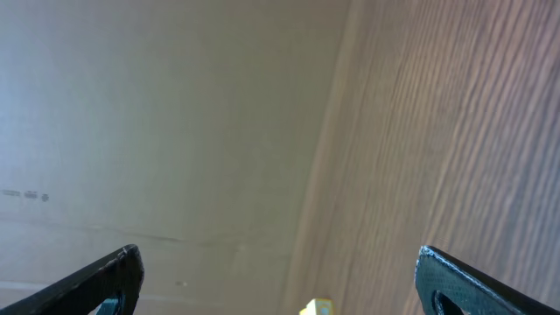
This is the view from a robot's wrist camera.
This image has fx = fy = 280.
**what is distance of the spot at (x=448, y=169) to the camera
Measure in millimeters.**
263 mm

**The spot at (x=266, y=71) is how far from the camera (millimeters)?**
604 mm

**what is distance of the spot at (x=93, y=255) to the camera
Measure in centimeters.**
58 cm

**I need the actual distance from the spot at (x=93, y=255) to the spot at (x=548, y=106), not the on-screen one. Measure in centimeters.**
73 cm

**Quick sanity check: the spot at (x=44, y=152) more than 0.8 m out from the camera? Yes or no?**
no

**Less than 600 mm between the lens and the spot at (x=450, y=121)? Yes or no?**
yes

